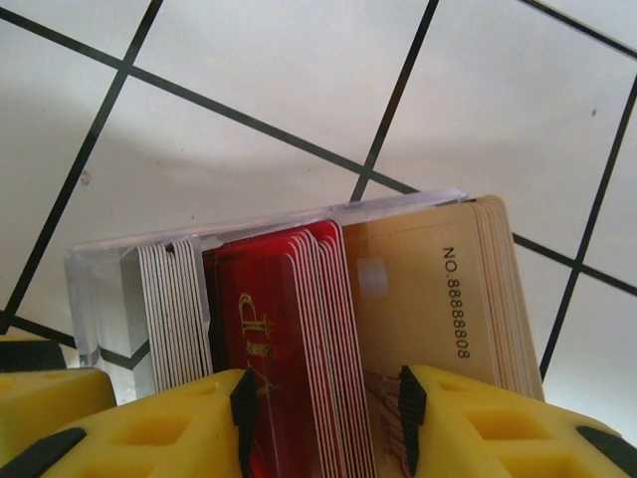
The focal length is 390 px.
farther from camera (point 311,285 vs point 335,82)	point 335,82
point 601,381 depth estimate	0.165 meters
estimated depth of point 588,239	0.168 meters
